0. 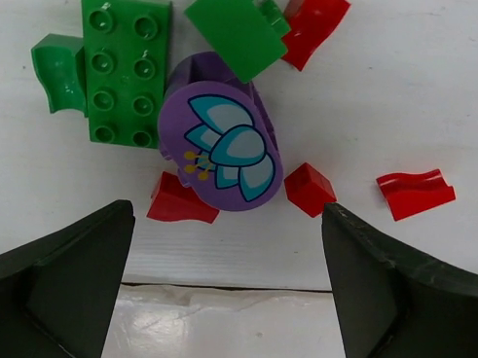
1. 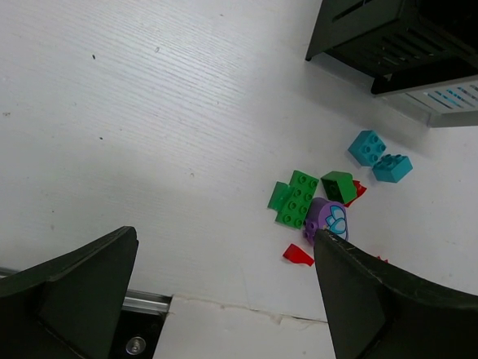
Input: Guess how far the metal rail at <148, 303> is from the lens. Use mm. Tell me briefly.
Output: Maybe 339 millimeters.
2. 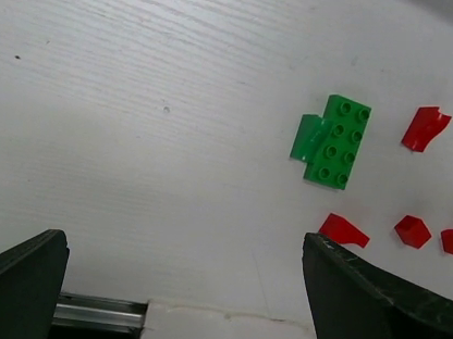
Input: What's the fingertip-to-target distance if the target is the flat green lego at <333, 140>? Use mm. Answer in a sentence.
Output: The flat green lego at <333, 140> is 194 millimeters away.
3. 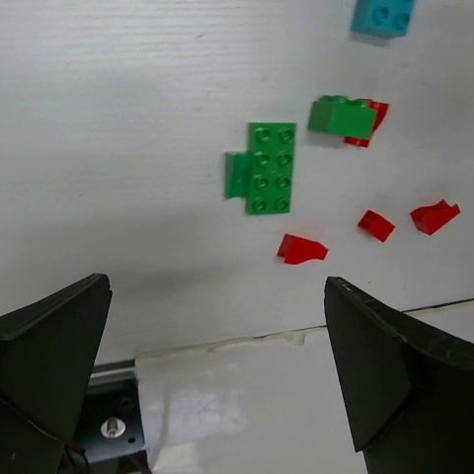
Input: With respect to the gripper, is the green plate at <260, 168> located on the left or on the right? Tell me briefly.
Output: right
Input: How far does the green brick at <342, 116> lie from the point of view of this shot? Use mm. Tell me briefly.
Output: Close to 245 millimeters.
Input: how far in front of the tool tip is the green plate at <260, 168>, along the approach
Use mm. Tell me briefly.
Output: Approx. 125 millimeters.
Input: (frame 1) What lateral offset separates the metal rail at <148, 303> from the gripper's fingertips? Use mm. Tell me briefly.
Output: About 87 millimeters to the left, I think.
